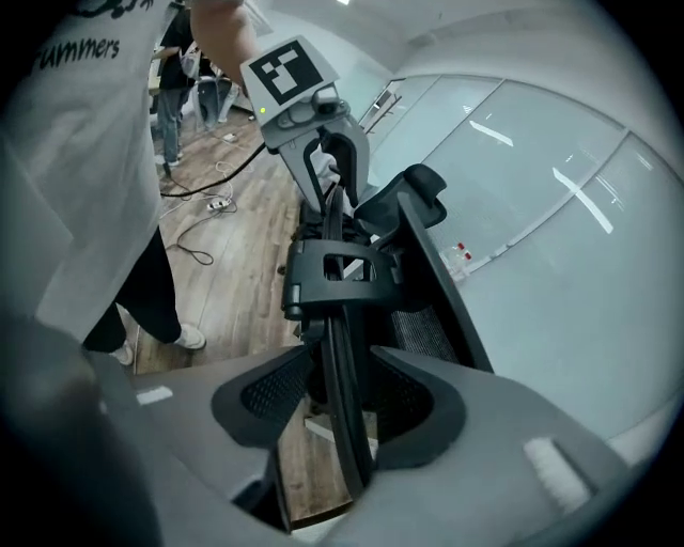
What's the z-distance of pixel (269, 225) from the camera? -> It's about 149 cm away.
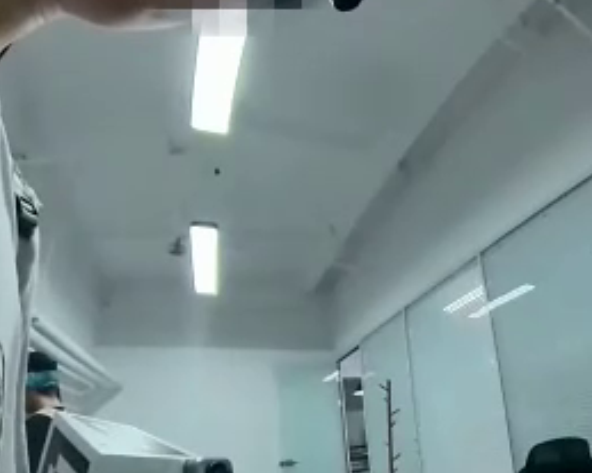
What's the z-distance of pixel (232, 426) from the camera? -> It's about 371 cm away.
